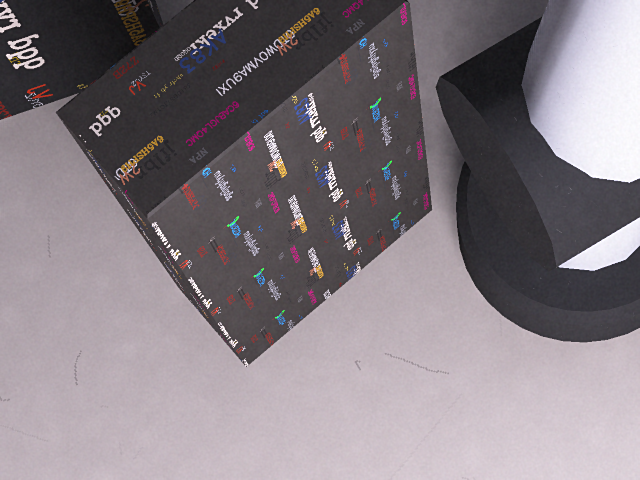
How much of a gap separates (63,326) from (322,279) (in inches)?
4.28

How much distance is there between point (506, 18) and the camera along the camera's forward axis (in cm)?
65.0

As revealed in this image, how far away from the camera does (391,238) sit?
620 mm

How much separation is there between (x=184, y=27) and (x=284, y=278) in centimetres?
13.6

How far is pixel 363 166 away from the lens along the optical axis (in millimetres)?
531

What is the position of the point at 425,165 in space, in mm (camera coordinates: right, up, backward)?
(38, 27, -578)

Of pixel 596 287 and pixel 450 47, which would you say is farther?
pixel 450 47

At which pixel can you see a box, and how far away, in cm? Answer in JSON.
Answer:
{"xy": [263, 152], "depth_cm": 46.1}

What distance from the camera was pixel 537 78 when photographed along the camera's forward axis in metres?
0.445

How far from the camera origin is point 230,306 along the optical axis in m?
0.548

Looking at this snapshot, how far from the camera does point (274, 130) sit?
0.453 metres

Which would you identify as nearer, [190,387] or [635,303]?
[635,303]

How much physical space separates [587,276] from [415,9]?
14.3 centimetres

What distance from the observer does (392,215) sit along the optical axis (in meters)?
0.597

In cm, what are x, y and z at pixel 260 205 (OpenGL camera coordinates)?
(-1.8, 1.1, -49.2)

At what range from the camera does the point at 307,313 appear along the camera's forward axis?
2.032 feet

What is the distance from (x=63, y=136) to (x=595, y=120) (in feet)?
0.965

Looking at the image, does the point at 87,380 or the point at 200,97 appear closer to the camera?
the point at 200,97
